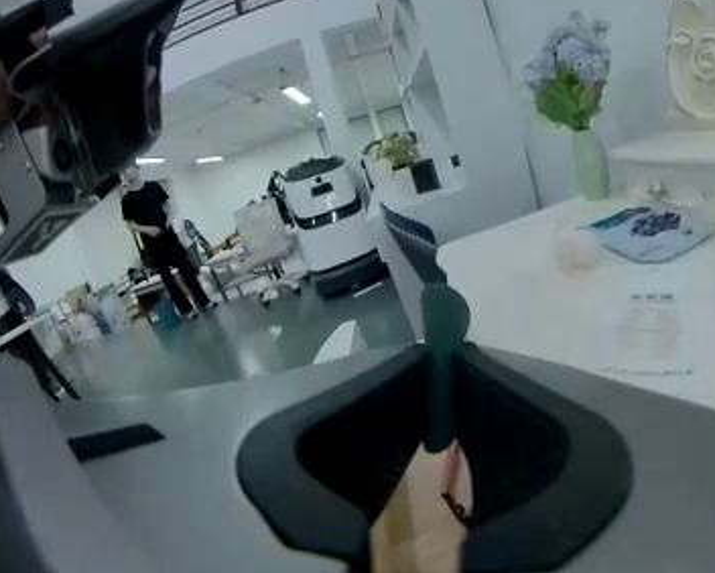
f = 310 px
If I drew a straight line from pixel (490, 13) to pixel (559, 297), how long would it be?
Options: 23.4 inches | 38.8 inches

38.8 inches

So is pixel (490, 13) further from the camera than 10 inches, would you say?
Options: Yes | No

Yes

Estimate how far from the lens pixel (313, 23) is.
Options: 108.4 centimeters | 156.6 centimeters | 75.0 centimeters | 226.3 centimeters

226.3 centimeters

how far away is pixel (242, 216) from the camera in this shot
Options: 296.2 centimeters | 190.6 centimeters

296.2 centimeters

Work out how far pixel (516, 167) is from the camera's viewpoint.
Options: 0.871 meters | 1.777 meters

0.871 meters

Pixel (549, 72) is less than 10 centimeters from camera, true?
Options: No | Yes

No

